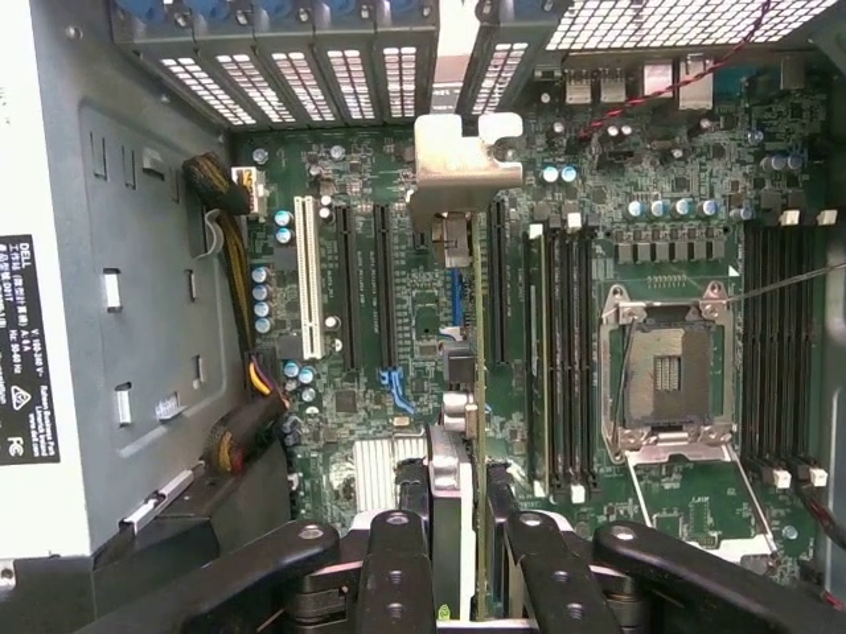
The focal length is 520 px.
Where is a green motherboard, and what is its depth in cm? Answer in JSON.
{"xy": [636, 208], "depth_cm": 27.9}
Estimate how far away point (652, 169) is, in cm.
28.3
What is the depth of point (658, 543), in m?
0.10
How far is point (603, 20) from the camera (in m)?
0.21
